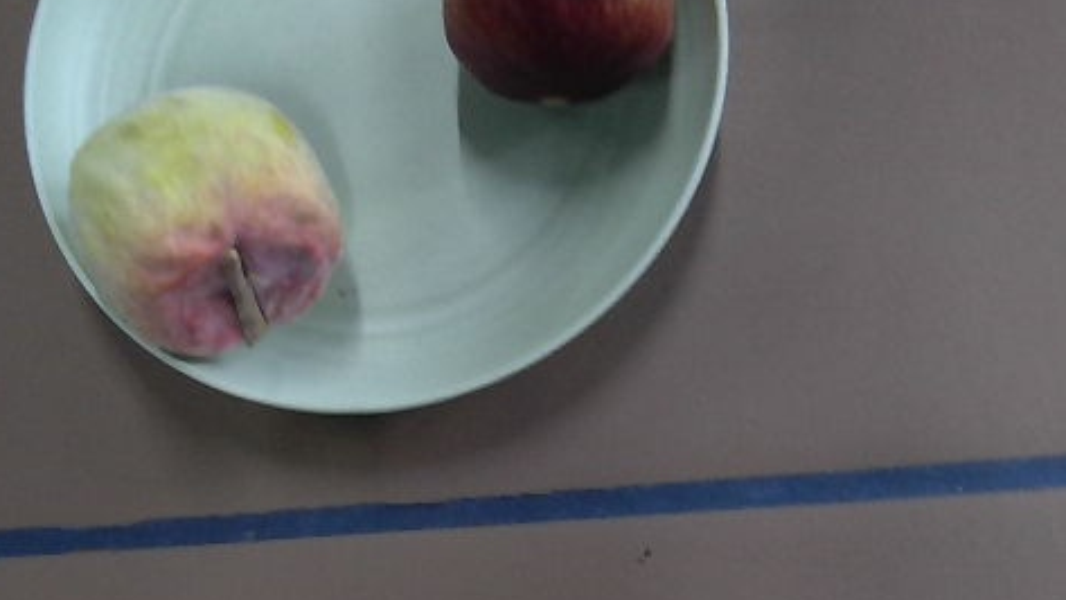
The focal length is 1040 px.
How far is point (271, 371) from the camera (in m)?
0.33
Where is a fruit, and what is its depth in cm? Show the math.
Location: (201, 201)
Opposite edges: (145, 102), (261, 334)
Apparent size = sqrt((261 - 145)^2 + (334 - 102)^2) = 259 px
Physical size ≈ 7.4 cm
Distance = focal length * physical size / apparent size = 1040 * 7.4 / 259 = 29.7 cm
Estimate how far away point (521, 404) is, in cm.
34.3
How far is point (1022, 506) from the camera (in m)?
0.32
